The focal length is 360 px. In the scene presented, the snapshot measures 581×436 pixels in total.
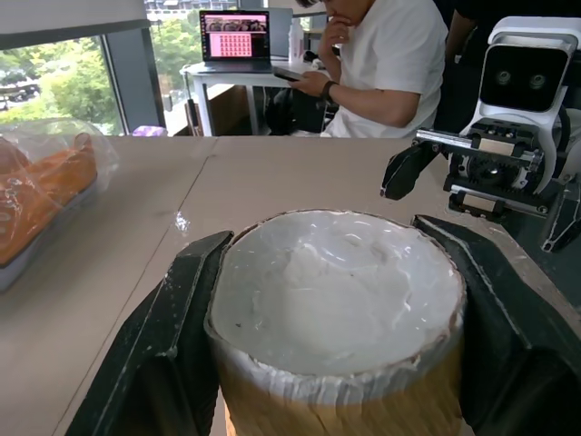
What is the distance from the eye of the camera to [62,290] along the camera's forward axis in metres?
0.33

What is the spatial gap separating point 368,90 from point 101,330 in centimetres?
87.7

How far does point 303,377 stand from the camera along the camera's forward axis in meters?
0.06

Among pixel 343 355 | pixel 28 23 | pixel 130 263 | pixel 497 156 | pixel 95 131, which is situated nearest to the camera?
pixel 343 355

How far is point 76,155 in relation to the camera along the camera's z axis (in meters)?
0.43

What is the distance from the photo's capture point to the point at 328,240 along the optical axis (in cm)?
8.3

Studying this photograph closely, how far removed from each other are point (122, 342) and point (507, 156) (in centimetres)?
20.5

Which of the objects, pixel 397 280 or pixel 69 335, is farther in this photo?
pixel 69 335

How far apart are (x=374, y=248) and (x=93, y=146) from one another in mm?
463

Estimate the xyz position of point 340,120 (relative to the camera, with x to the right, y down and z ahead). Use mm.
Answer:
(143, -290, 1041)

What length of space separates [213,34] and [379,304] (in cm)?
180.2

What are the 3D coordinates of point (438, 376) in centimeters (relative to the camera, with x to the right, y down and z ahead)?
(2.5, 2.7, 6.2)

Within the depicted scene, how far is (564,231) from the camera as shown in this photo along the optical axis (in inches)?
6.91

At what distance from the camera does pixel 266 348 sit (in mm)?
63

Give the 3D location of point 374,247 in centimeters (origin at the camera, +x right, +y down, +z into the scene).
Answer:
(1.8, 0.6, 8.0)

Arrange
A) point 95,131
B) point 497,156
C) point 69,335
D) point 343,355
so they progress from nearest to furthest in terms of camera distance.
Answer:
point 343,355, point 497,156, point 69,335, point 95,131

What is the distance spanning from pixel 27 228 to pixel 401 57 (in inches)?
34.29

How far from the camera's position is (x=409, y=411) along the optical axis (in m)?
0.06

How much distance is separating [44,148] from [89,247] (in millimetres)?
168

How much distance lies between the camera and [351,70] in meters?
1.03

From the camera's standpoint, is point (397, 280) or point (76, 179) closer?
point (397, 280)

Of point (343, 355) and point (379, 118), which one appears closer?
point (343, 355)

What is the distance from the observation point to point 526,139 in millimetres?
191
